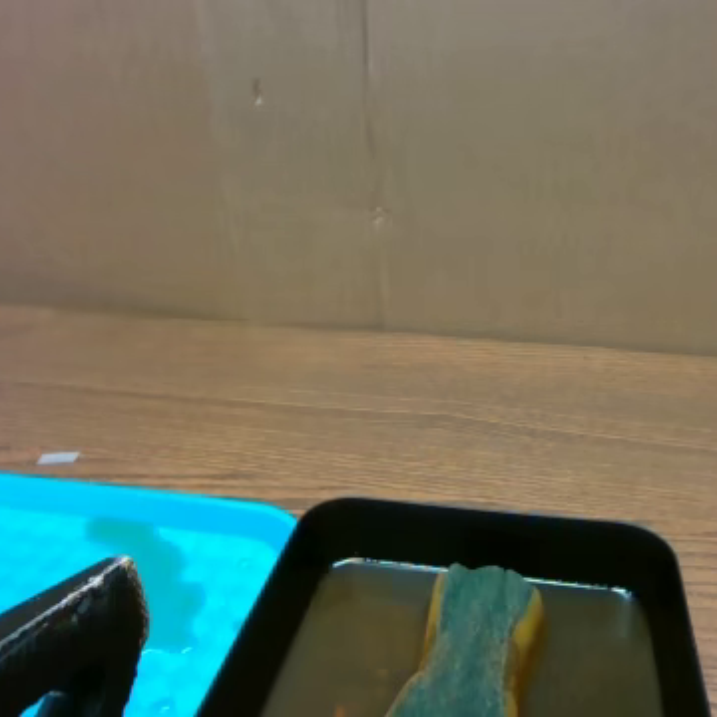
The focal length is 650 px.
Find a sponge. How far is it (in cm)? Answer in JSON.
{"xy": [484, 604], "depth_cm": 29.5}
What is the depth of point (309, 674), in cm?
29.1
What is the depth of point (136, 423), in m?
0.495
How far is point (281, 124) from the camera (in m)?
0.582
